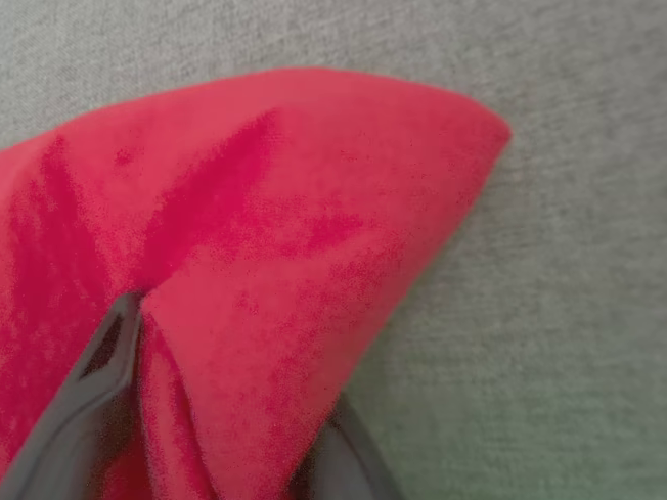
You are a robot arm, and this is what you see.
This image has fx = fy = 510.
- Point (x=479, y=35) — depth? Tell me briefly.
- Along the camera's viewing axis, point (x=479, y=35) is 10 cm out.
- depth from camera for point (x=642, y=130)
Tell me briefly.
- The camera is separated from point (x=642, y=130) by 9 cm.
- At what distance from the camera does point (x=605, y=141) appear? Tell me briefly.
- Point (x=605, y=141) has a depth from the camera of 9 cm.
- What depth would a depth sensor at the camera report for point (x=297, y=44)? Tell me briefly.
- The distance between the lens and point (x=297, y=44) is 12 cm.
- Q: distance between point (x=494, y=108) and point (x=605, y=141)? Tell me briefly.
- A string stretched from point (x=494, y=108) to point (x=605, y=141) would measure 2 cm.
- How far back from the lens is point (x=325, y=411)? Tell me briefly.
- Point (x=325, y=411) sits 9 cm from the camera.
- Based on this photo, what's the distance between point (x=642, y=130) and point (x=325, y=411)? Tell me briefly.
- Point (x=325, y=411) lies at a distance from point (x=642, y=130) of about 7 cm.
